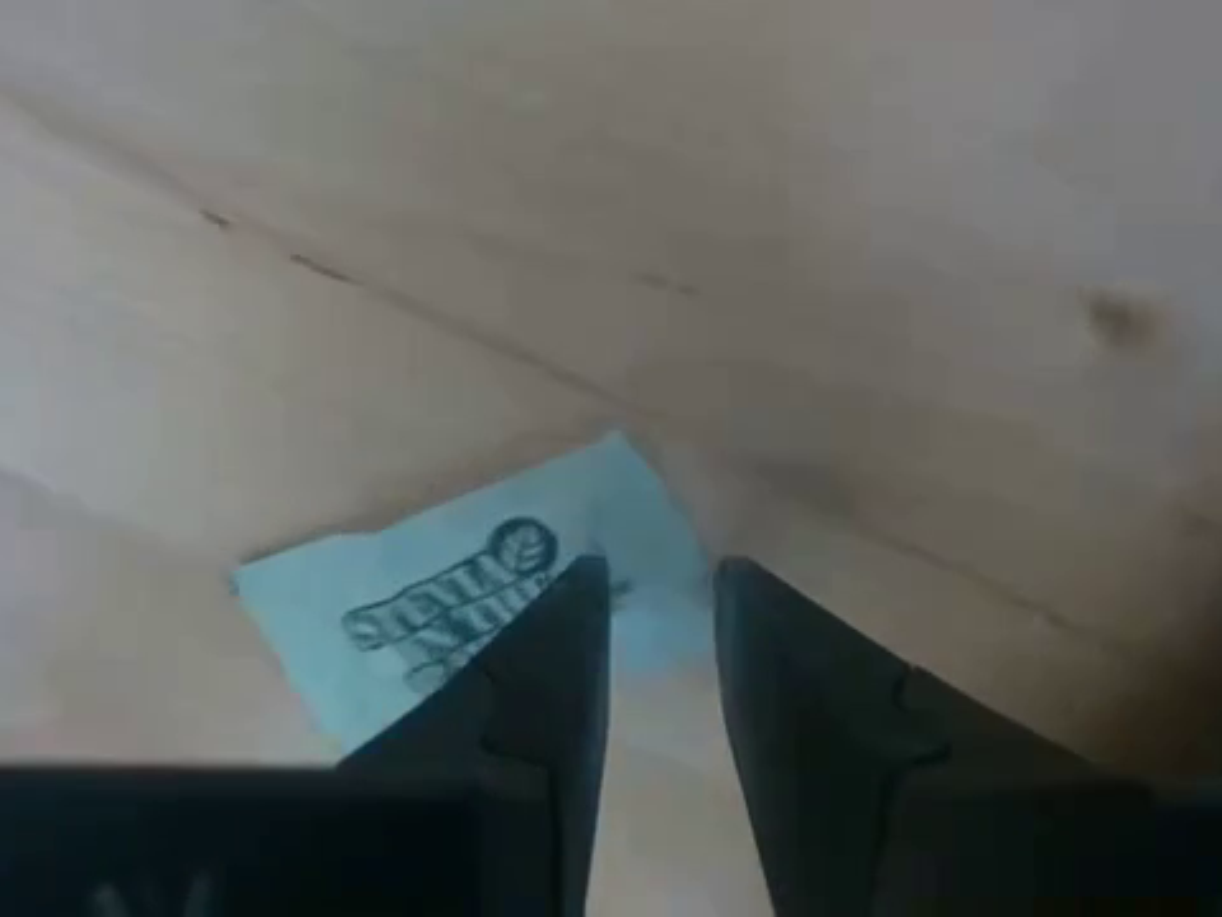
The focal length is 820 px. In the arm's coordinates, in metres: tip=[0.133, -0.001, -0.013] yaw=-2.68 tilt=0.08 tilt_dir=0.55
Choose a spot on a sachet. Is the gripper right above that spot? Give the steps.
Sachet: pixel (446, 599)
Spot straight below the gripper: (659, 577)
Offset right in the image ≈ -0.030 m
Offset up in the image ≈ -0.005 m
Image right, in the arm's axes = (cos(yaw), sin(yaw)) = (cos(-2.68), sin(-2.68)) = (-0.895, -0.445)
Image up, in the arm's axes = (-sin(yaw), cos(yaw)) = (0.445, -0.895)
Move = offset right × image right + offset up × image up = -0.030 × (-0.895, -0.445) + (-0.005) × (0.445, -0.895) = (0.025, 0.018) m
New position = tip + move = (0.133, -0.001) + (0.025, 0.018) = (0.158, 0.017) m
Length of the move = √(0.025² + 0.018²) = 0.031 m
Lined up (within 0.02 m)? 0.031 ≥ 0.02, so no
